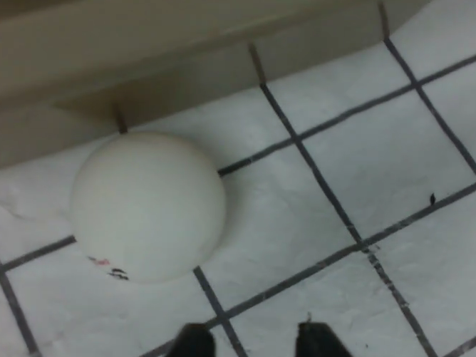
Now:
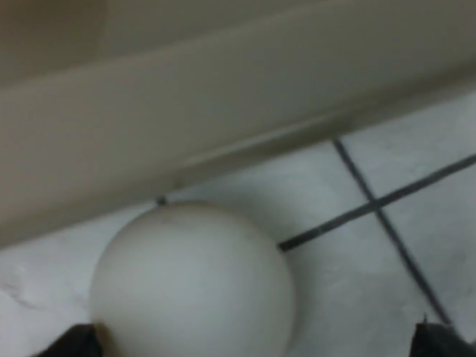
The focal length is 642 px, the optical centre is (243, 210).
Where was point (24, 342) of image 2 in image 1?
[19, 245]
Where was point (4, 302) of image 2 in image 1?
[1, 215]
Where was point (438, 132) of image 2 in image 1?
[343, 82]
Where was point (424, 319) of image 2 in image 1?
[332, 223]
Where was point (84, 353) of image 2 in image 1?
on the gripper
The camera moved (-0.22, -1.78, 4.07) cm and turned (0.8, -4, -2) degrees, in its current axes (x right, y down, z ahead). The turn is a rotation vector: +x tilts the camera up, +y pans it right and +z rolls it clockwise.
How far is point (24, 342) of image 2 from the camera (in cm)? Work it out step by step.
In image 1: (19, 245)
Lens distortion: small
With the camera's turn undone = (19, 245) rotated by (-0.8, 4, 2) degrees = (67, 246)
Parallax in y = 246 - 342 = -96 px
Pixels from centre = 246 - 210 = 36 px
Depth = (focal length * move down - pixels from centre * move ahead) / parallax = (642 * (-1.78) - 36 * 4.07) / (-96) = (-1142.76 - 146.52) / (-96) = -1289.28 / (-96) = 13.4 cm
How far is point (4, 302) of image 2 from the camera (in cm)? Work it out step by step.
In image 1: (1, 215)
Lens distortion: small
With the camera's turn undone = (1, 215) rotated by (-0.8, 4, 2) degrees = (51, 216)
Parallax in y = 216 - 302 = -86 px
Pixels from centre = 216 - 210 = 6 px
Depth = (focal length * move down - pixels from centre * move ahead) / parallax = (642 * (-1.78) - 6 * 4.07) / (-86) = (-1142.76 - 24.42) / (-86) = -1167.18 / (-86) = 13.6 cm
